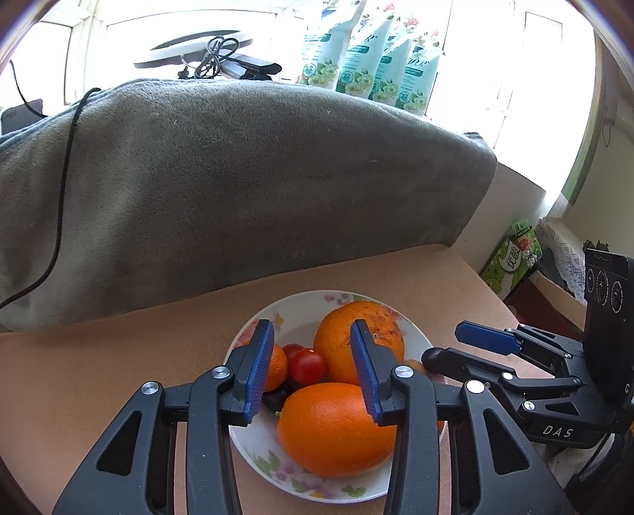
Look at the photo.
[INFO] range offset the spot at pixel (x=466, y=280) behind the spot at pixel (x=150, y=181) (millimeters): 204
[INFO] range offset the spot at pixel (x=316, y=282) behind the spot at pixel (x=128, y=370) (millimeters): 108
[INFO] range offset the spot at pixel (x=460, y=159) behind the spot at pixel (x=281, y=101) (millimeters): 109
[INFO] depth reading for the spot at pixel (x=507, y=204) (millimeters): 425
